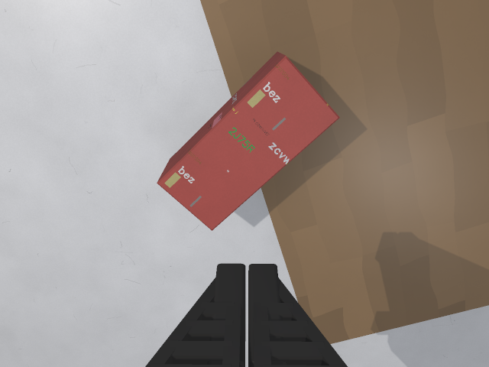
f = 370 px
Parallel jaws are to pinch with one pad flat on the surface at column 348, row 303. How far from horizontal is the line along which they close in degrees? 90 deg
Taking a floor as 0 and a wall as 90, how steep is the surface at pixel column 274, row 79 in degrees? 0 deg
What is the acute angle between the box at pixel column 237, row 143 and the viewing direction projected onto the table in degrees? 48 deg
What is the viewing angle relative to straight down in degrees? 23 deg
